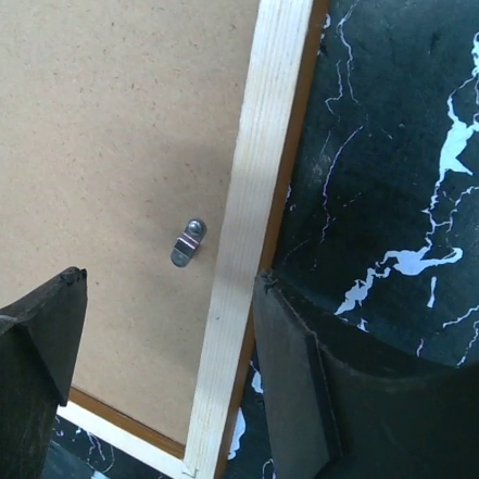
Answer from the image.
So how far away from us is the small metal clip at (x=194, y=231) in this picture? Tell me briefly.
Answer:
Somewhere near 17.8 centimetres.
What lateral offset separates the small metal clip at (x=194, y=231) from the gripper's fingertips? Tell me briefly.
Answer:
Should be 1.0 centimetres to the right.
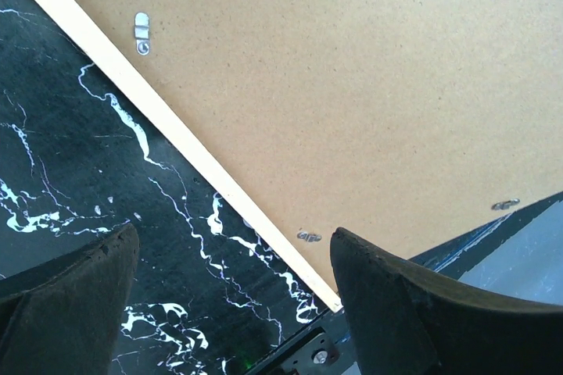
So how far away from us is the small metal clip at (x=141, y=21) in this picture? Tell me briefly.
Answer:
Somewhere near 20.0 centimetres.
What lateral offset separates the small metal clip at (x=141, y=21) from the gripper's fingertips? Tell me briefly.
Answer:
Should be 5.5 centimetres to the left.
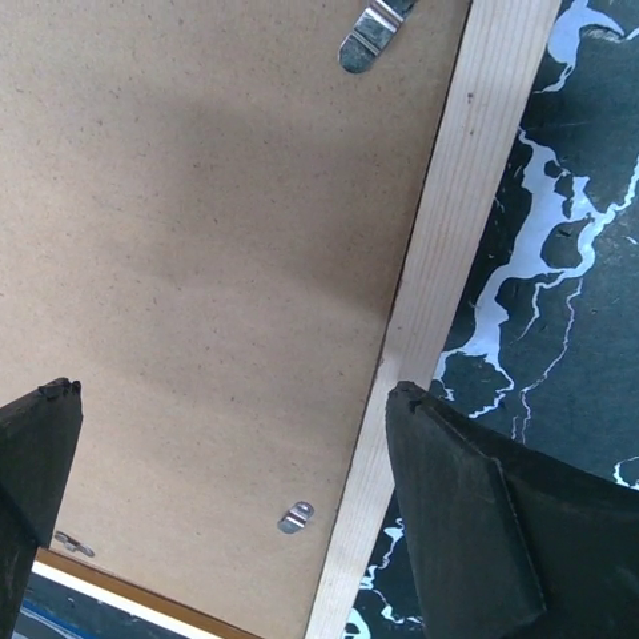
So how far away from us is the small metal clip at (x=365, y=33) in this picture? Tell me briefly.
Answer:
Somewhere near 12.9 centimetres.
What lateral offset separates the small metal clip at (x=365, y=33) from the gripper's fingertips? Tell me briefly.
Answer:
Should be 3.2 centimetres to the right.
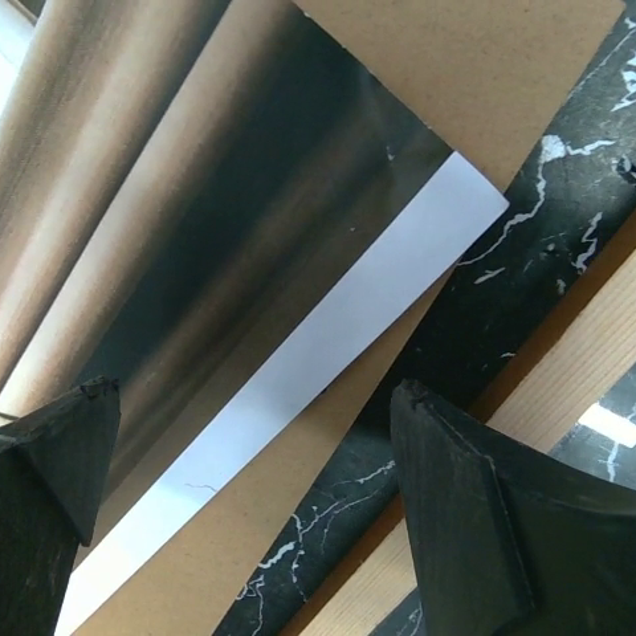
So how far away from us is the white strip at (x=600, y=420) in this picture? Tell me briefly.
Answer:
Somewhere near 14.0 centimetres.
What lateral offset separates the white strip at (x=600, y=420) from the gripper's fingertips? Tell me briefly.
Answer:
Should be 8.6 centimetres to the right.
